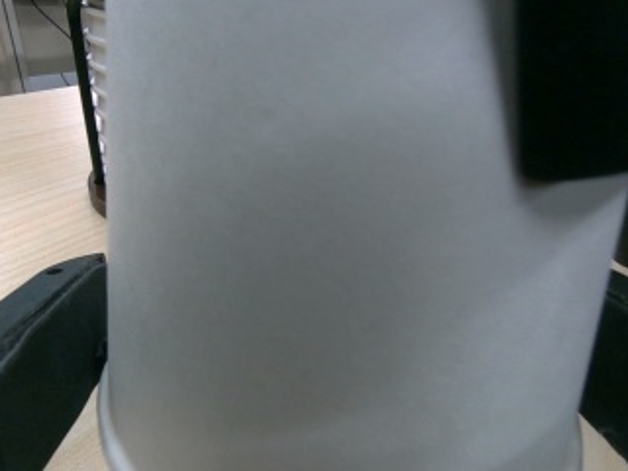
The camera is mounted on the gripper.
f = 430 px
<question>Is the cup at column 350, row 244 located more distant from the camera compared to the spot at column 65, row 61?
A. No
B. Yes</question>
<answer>A</answer>
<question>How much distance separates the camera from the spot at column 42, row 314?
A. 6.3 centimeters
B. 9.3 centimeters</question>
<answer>A</answer>
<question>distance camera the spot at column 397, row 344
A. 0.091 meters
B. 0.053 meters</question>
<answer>B</answer>
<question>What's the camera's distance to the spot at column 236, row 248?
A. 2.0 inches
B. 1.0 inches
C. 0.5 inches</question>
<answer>A</answer>
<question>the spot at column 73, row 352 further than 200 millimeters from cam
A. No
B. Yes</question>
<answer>A</answer>
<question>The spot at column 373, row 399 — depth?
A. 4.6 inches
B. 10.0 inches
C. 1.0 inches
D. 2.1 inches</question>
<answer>D</answer>
